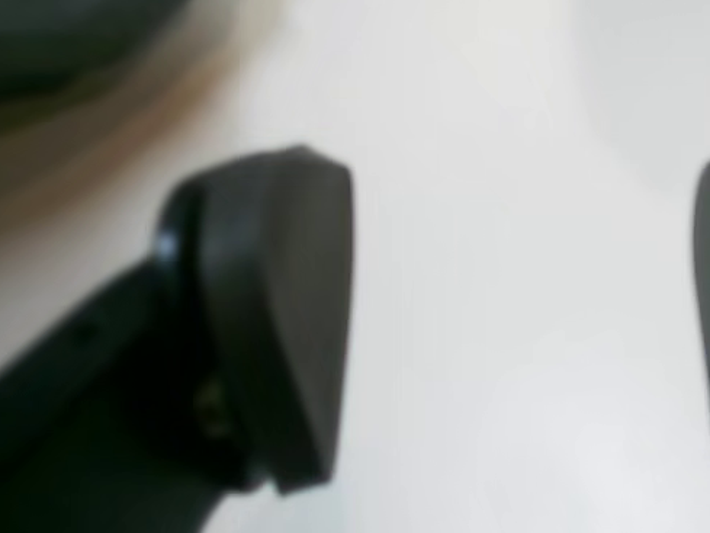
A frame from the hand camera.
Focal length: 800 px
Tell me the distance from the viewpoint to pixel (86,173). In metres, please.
0.180
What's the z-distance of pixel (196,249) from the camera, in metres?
0.082
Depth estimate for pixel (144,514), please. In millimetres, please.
84
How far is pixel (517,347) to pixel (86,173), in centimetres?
10.4
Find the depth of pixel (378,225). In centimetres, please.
19.2
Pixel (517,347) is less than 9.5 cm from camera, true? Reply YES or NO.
NO.
